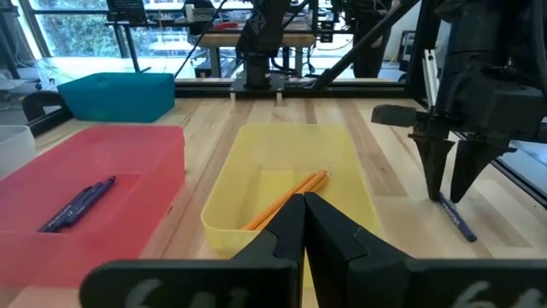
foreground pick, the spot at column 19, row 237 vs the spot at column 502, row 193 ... spot at column 19, row 237
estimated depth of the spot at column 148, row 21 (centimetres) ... 356
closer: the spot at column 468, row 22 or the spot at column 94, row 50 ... spot at column 468, row 22
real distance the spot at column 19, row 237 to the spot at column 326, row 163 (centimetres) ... 30
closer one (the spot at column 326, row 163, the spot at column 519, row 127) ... spot at column 519, row 127
